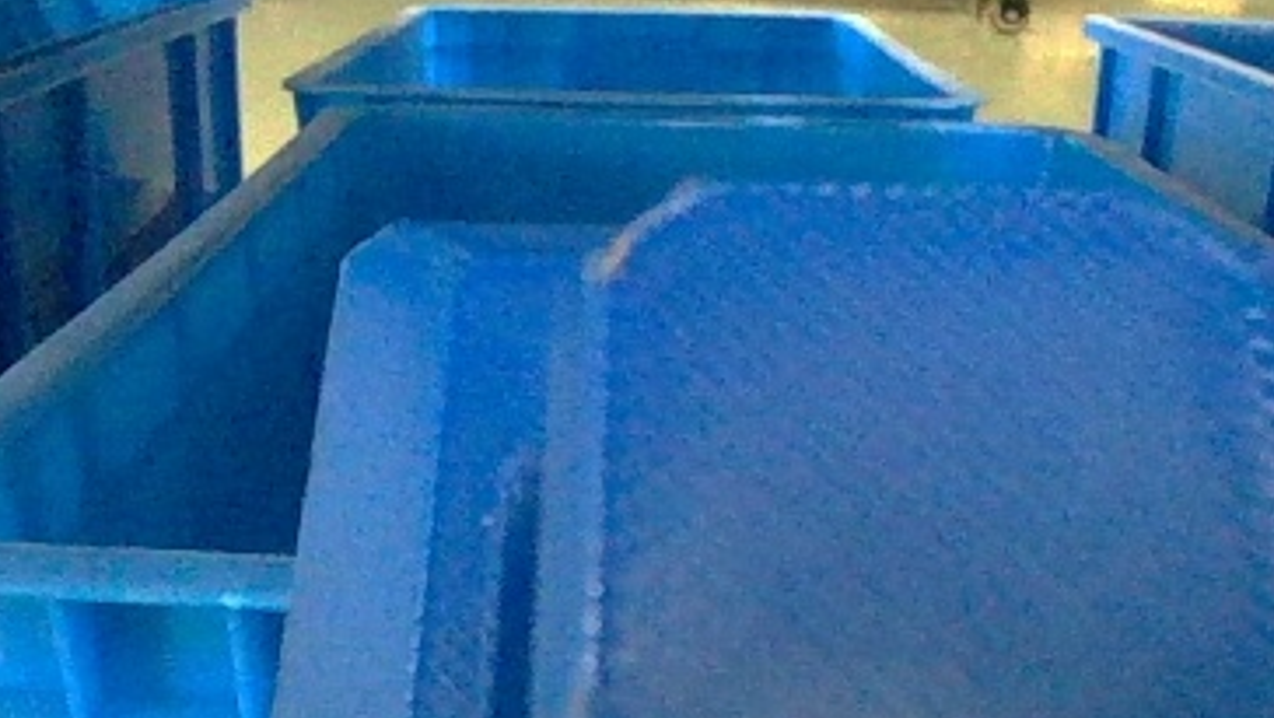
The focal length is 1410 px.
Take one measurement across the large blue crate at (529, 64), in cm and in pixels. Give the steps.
Real span ≈ 32.8 cm
Edge pixels: (309, 66), (925, 63)
Span in pixels = √((925 - 309)² + (66 - 63)²) = 616 px
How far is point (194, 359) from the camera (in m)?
0.359
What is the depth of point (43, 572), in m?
0.200
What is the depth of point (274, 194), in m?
0.453
